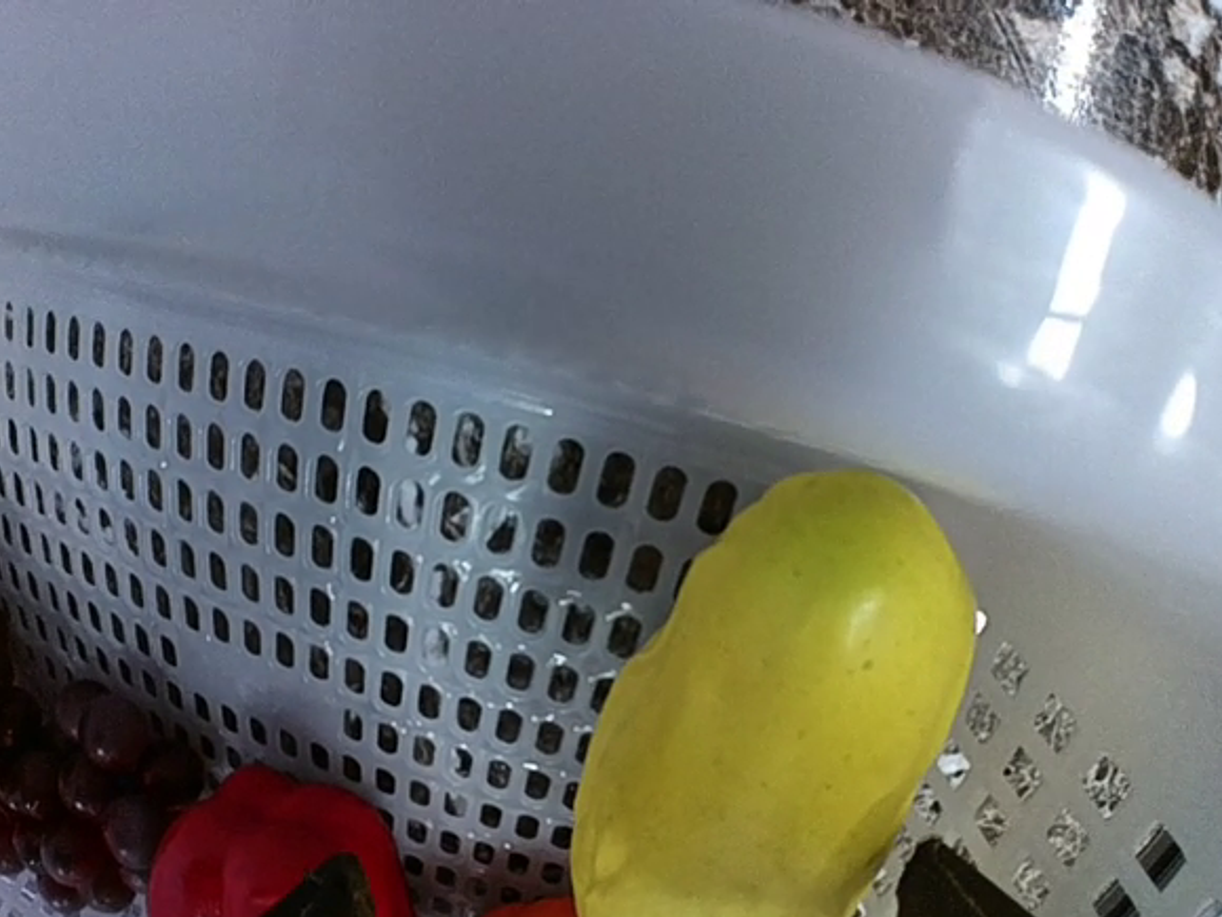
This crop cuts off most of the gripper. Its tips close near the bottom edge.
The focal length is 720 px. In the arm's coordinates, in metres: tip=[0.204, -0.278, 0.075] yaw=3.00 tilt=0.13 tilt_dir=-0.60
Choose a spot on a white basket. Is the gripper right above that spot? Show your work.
White basket: pixel (395, 325)
Spot straight below the gripper: (645, 856)
Error right in the picture ≈ -0.052 m
Error up in the picture ≈ 0.071 m
Picture right, in the arm's axes = (cos(yaw), sin(yaw)) = (cos(3.00), sin(3.00)) = (-0.990, 0.141)
Picture up, in the arm's axes = (-sin(yaw), cos(yaw)) = (-0.141, -0.990)
Move = error right · picture right + error up · picture up = -0.052 · (-0.990, 0.141) + 0.071 · (-0.141, -0.990) = (0.041, -0.078) m
Target = tip + move = (0.204, -0.278) + (0.041, -0.078) = (0.245, -0.356) m
Distance to move = √(0.041² + (-0.078)²) = 0.088 m
Lined up (within 0.02 m)? 0.088 ≥ 0.02, so no
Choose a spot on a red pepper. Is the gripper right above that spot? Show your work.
Red pepper: pixel (245, 844)
Spot straight below the gripper: (645, 856)
Error right in the picture ≈ -0.094 m
Error up in the picture ≈ -0.036 m
Picture right, in the arm's axes = (cos(yaw), sin(yaw)) = (cos(3.00), sin(3.00)) = (-0.990, 0.141)
Picture up, in the arm's axes = (-sin(yaw), cos(yaw)) = (-0.141, -0.990)
Move = error right · picture right + error up · picture up = -0.094 · (-0.990, 0.141) + (-0.036) · (-0.141, -0.990) = (0.098, 0.022) m
Target = tip + move = (0.204, -0.278) + (0.098, 0.022) = (0.302, -0.256) m
Distance to move = √(0.098² + 0.022²) = 0.100 m
Lined up (within 0.02 m)? 0.100 ≥ 0.02, so no
